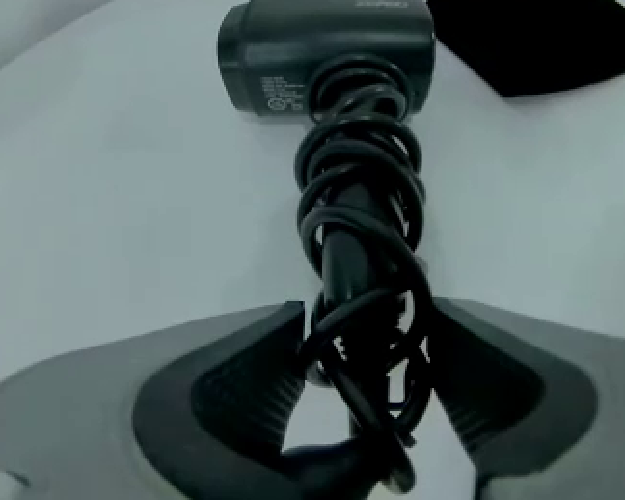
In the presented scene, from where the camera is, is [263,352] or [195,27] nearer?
[263,352]

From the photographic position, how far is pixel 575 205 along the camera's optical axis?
0.14 meters

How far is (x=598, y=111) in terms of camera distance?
0.15 metres

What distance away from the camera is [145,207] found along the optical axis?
0.18 m

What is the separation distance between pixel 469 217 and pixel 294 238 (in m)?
0.10

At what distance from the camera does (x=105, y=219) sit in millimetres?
178

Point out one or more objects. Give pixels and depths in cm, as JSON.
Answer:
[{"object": "hair dryer", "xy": [323, 55], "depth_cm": 11.9}]

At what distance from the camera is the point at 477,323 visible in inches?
3.30

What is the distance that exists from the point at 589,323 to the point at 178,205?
25.2 centimetres

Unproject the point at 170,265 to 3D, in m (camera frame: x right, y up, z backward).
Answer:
(-0.079, -0.011, -0.166)

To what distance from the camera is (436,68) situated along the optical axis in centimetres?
18.1

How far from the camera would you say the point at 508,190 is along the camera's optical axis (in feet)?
0.50

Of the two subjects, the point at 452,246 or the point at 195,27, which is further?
the point at 195,27

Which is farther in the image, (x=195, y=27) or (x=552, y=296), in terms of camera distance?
(x=195, y=27)

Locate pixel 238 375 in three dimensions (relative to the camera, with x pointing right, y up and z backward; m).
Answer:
(-0.020, -0.034, -0.082)

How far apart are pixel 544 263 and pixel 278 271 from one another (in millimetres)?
150

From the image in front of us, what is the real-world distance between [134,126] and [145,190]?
0.06m

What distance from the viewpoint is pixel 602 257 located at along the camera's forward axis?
0.441 feet
